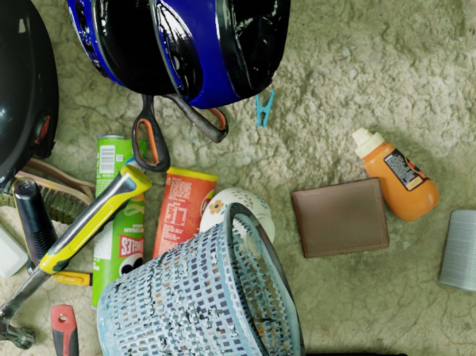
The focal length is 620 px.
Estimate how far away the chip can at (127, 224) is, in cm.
84.4
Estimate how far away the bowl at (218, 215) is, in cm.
83.7
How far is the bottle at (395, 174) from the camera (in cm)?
86.5
